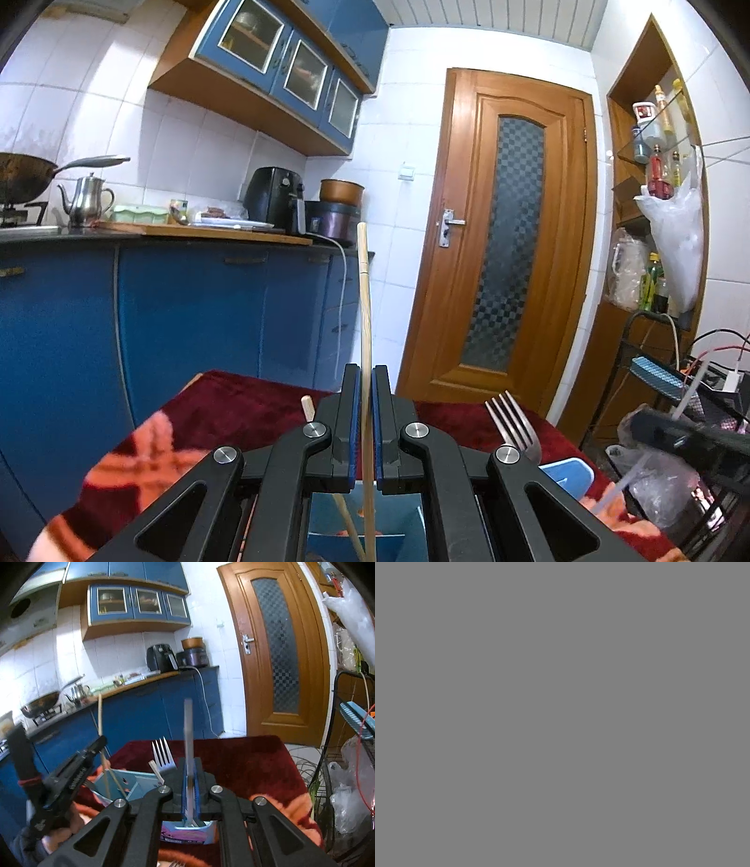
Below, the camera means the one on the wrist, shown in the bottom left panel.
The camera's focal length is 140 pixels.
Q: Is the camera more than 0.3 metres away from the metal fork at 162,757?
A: No.
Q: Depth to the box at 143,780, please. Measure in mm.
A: About 208 millimetres.
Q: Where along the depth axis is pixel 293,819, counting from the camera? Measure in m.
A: About 0.156 metres.
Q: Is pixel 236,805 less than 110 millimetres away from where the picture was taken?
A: Yes.
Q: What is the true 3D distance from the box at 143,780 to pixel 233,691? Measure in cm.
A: About 139.2 centimetres.
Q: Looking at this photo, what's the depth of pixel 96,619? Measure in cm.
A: About 63.2 centimetres.
